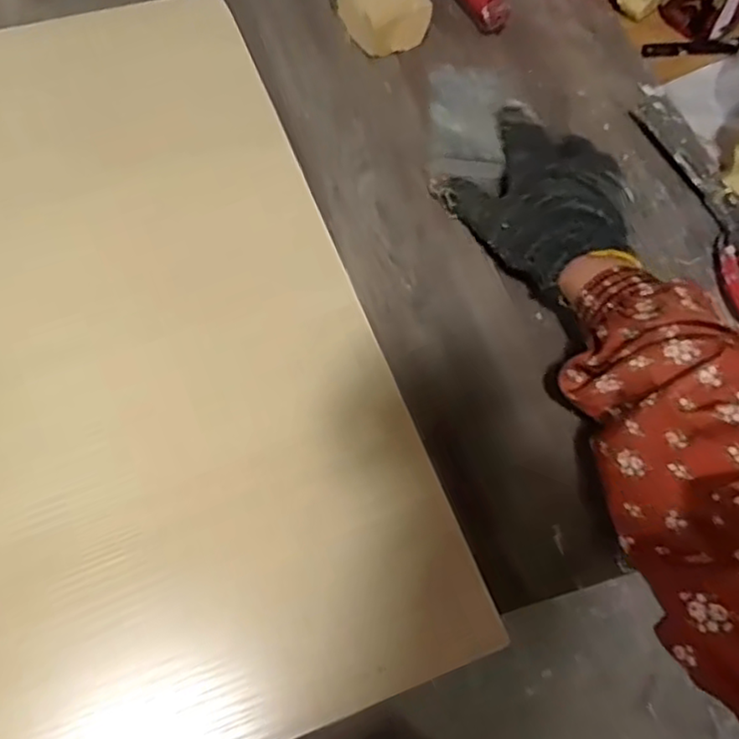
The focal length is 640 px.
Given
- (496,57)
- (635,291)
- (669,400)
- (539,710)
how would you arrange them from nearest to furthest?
1. (669,400)
2. (635,291)
3. (496,57)
4. (539,710)

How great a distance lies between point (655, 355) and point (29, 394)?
61.0cm

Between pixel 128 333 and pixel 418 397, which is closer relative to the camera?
pixel 418 397

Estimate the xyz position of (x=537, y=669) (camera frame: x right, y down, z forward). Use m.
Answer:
(0.274, 0.495, 1.203)

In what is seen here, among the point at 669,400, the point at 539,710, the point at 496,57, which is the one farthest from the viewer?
the point at 539,710

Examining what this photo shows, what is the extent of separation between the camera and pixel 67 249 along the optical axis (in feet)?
2.164

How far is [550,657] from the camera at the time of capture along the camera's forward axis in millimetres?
1206

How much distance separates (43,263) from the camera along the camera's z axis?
651mm

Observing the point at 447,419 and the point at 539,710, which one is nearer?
the point at 447,419

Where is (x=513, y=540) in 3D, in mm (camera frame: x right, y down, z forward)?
(83, 100, 416)

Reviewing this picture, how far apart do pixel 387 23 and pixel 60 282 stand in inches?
17.17

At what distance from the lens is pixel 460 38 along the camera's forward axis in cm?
56.3

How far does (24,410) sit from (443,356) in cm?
48.4

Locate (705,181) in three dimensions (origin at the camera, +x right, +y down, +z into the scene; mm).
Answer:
(263, -152, 529)

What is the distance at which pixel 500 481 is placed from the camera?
0.431 metres

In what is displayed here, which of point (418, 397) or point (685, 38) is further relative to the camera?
point (685, 38)

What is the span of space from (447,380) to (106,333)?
448 millimetres

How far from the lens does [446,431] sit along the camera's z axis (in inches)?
17.06

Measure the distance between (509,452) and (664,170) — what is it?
0.278 meters

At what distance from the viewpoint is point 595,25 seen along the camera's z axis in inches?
23.36

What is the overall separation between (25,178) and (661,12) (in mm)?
656

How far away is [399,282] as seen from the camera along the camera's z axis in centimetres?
46.3

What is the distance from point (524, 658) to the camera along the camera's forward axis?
121.1 cm
